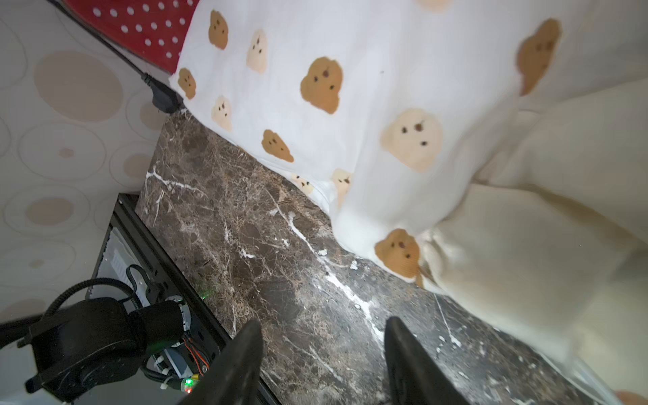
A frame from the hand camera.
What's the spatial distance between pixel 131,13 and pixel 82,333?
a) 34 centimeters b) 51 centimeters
a) 34 centimeters
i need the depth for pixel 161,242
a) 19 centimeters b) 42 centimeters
b) 42 centimeters
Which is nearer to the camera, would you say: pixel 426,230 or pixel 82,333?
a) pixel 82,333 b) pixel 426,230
b) pixel 426,230
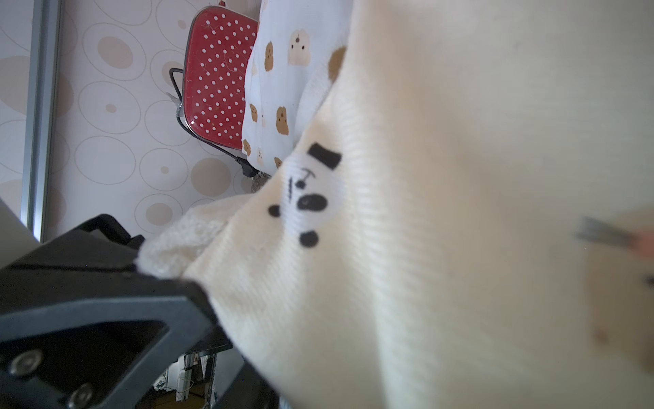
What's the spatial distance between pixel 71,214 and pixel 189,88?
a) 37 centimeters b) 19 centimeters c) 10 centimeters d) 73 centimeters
a) 37 centimeters
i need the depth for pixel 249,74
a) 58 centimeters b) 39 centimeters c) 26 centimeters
b) 39 centimeters
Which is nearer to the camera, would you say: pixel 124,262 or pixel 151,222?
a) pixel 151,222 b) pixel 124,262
b) pixel 124,262
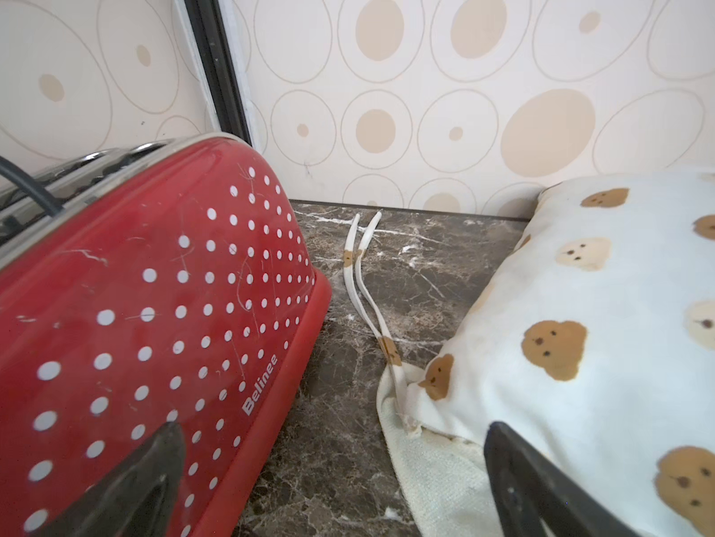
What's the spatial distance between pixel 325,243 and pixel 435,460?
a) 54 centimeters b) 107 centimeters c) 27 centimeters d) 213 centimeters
c) 27 centimeters
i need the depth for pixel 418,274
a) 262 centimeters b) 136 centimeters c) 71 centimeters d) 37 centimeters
d) 37 centimeters
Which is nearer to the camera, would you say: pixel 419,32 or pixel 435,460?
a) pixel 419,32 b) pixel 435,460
b) pixel 435,460
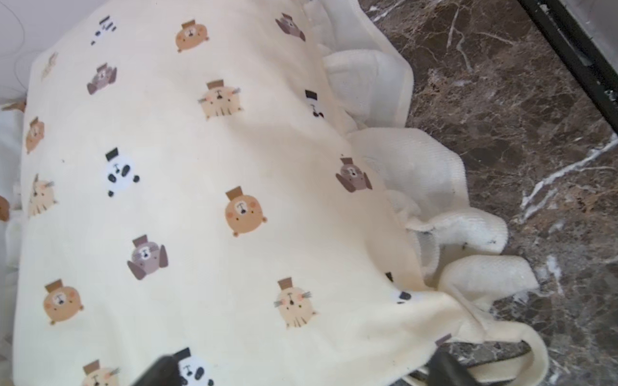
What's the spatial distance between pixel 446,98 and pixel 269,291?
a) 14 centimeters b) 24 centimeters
b) 24 centimeters
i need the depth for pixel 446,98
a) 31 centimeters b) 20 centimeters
a) 31 centimeters
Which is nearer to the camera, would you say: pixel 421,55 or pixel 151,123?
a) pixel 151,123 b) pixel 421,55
a) pixel 151,123
